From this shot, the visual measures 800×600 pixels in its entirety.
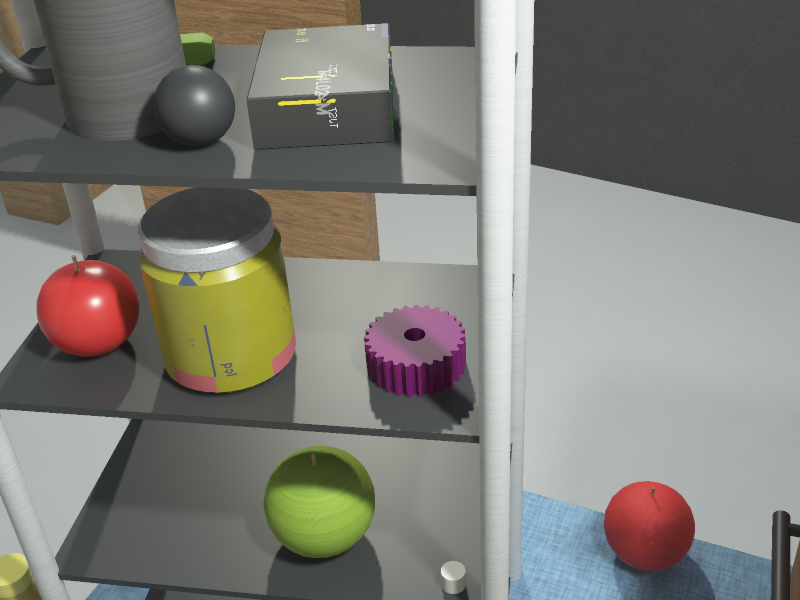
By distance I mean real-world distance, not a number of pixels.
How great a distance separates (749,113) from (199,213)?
2580 mm

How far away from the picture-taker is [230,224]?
0.55 meters

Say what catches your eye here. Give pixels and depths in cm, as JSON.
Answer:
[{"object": "box", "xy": [322, 87], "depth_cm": 49.2}, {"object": "jar", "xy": [217, 288], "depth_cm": 54.2}]

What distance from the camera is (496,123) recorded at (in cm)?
43.2

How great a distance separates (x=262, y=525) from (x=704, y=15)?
2.45 metres

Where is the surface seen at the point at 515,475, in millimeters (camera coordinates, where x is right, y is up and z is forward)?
(90, -137, 786)

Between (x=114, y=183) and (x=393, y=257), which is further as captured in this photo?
(x=393, y=257)

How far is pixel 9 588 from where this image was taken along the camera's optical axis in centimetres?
72.1

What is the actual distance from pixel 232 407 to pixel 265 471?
7.38 inches

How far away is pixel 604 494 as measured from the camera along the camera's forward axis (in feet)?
6.95

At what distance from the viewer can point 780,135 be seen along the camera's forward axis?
9.298 ft

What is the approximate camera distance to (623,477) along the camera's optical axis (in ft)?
7.07

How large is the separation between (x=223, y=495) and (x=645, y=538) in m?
0.34

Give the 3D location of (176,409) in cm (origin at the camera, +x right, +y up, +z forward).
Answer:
(-12.9, -6.3, 58.2)

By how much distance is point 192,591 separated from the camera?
67.3 cm

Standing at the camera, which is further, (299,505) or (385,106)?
(299,505)

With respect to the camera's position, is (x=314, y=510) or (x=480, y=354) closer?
(x=480, y=354)

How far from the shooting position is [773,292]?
2.67 meters
